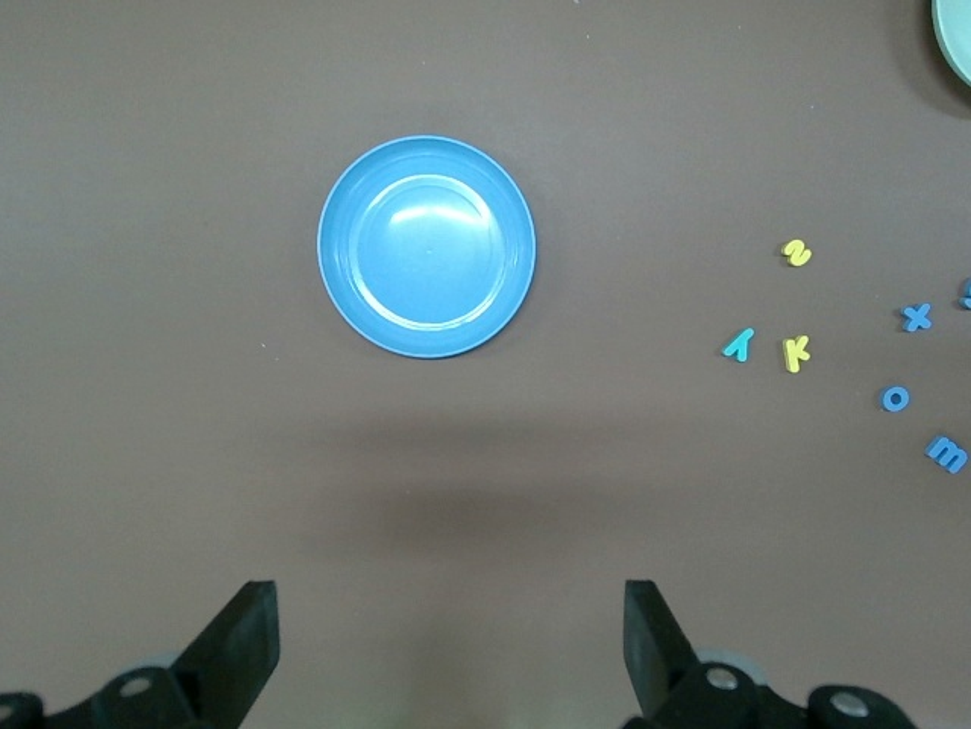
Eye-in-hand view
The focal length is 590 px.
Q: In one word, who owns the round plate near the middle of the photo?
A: Unknown
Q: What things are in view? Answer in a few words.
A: Plates, small coloured letters, gripper fingers, a grey-brown surface
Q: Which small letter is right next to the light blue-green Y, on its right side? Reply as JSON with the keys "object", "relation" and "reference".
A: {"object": "yellow K", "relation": "next to, on the right", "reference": "blue-green Y"}
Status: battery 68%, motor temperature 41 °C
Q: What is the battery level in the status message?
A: The battery level is 68%.
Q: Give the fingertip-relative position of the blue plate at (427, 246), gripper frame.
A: 49 mm left, then 144 mm up, then 397 mm forward
